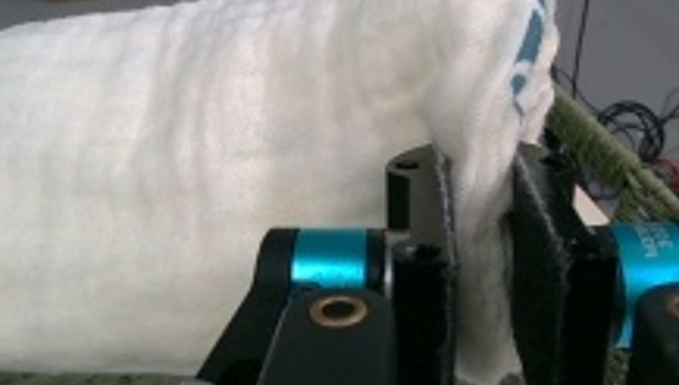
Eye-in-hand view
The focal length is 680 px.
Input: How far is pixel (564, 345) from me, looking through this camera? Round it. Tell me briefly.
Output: It's roughly 8 centimetres from the lens.
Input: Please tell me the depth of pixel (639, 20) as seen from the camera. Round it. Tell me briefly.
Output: That's 176 centimetres.
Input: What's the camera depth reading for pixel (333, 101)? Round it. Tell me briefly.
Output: It's roughly 12 centimetres from the lens.
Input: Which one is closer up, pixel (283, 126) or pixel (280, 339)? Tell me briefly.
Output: Pixel (280, 339) sits closer.
